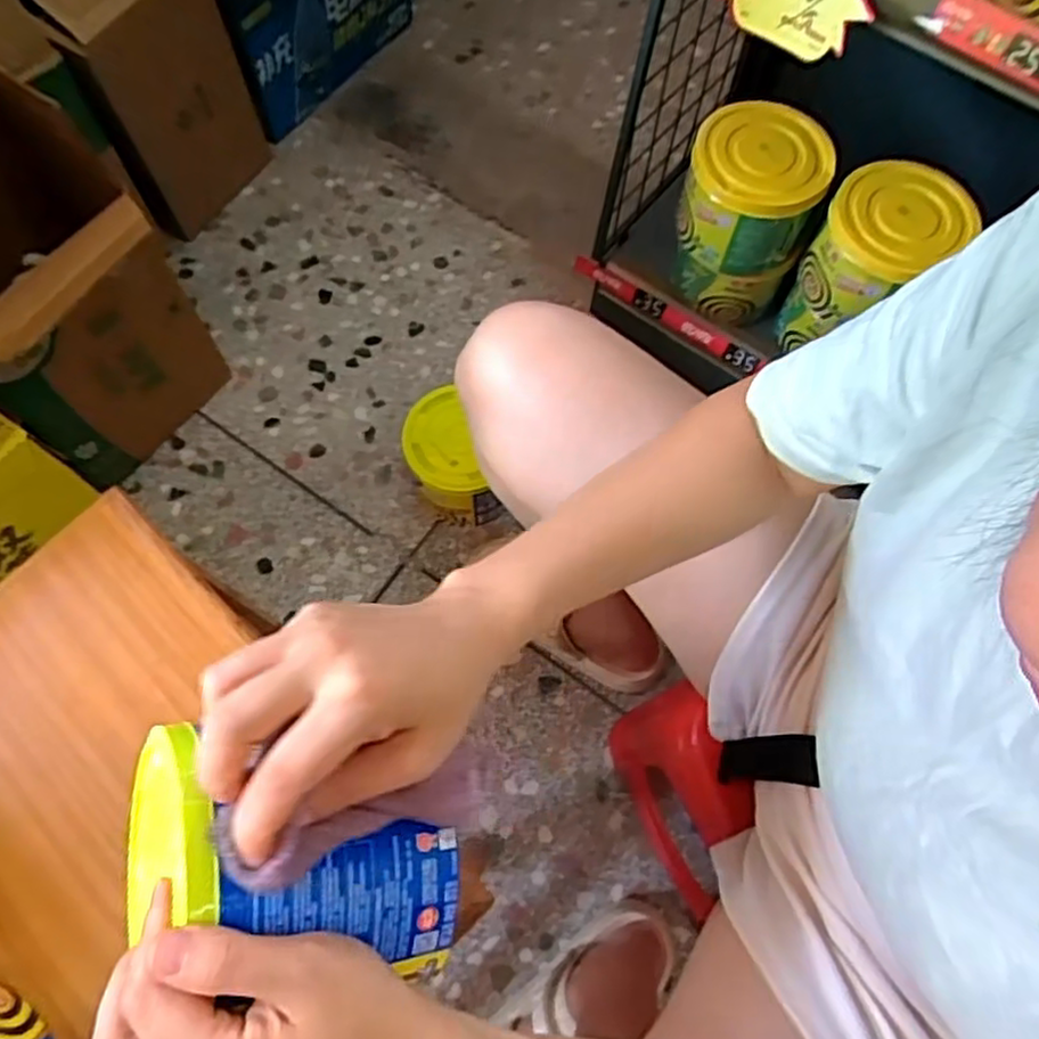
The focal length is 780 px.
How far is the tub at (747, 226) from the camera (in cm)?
84.8
